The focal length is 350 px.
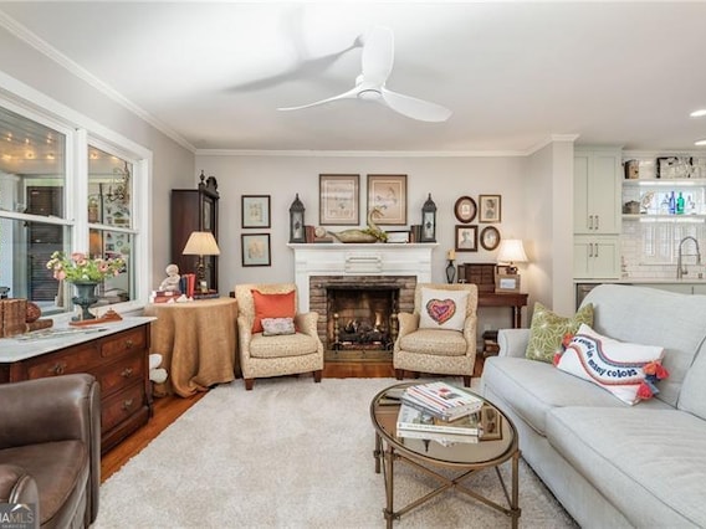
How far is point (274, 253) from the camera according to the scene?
14.7 ft

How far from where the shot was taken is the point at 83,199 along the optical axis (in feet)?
8.56

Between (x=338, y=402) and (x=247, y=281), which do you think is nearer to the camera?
(x=338, y=402)

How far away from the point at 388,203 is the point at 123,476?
3.64 m

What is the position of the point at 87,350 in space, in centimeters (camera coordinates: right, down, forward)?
(-149, 48, 196)

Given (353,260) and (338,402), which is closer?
(338,402)

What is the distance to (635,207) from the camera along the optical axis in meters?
4.25

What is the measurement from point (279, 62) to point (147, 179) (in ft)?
6.18

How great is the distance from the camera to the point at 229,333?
10.5 feet

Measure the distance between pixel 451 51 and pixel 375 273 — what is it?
98.5 inches

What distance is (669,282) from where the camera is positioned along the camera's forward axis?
403cm

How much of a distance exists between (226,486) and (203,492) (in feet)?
0.35

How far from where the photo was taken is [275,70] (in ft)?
7.93

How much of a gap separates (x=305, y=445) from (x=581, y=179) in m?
4.14

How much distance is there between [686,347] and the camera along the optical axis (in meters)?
1.66

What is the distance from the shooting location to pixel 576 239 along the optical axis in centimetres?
408

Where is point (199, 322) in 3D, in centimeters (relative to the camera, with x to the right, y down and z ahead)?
(-133, 50, 301)

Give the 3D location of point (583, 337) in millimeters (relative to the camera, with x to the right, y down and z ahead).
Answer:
(1329, 419, 1989)

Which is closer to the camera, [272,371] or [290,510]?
[290,510]

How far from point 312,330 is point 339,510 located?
1.83 meters

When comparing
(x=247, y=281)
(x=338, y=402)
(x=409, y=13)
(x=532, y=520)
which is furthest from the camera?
(x=247, y=281)

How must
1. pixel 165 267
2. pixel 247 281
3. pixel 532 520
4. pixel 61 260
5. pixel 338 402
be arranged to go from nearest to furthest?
1. pixel 532 520
2. pixel 61 260
3. pixel 338 402
4. pixel 165 267
5. pixel 247 281

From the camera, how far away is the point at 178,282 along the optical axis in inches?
130
